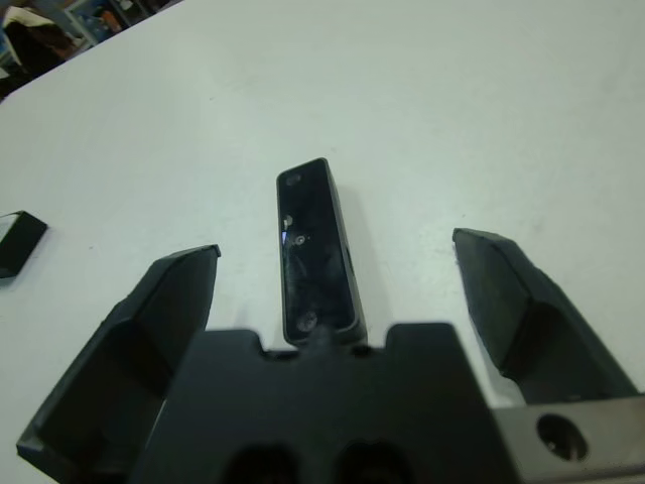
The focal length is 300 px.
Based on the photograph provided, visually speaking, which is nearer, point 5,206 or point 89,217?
point 89,217

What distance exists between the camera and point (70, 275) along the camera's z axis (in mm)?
186

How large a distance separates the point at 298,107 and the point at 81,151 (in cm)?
23.1

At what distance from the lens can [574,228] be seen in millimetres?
105

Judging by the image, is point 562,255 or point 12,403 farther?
point 12,403

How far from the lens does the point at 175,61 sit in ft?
0.96

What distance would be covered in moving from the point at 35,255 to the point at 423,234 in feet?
0.89

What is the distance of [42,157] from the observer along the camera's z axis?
307mm

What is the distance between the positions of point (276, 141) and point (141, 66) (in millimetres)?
276

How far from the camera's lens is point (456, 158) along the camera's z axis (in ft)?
0.43

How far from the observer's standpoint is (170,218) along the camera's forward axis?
0.17 m

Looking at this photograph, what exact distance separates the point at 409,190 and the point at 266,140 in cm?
9.3

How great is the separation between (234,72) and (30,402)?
249 millimetres

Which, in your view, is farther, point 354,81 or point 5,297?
point 5,297

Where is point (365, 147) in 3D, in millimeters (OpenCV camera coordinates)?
(16, -56, 150)

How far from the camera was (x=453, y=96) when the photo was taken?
14.9cm

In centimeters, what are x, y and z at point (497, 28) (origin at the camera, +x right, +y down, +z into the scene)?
(9.2, -12.8, 16.4)

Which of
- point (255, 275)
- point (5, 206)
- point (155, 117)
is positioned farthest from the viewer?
point (5, 206)

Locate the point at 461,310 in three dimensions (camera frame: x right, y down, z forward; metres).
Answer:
(0.045, 0.018, 0.104)

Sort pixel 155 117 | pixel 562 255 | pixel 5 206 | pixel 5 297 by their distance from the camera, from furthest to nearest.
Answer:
1. pixel 5 206
2. pixel 155 117
3. pixel 5 297
4. pixel 562 255

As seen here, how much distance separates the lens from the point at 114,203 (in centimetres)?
20.6

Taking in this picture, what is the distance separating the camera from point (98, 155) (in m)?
0.25

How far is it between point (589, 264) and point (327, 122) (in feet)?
0.45
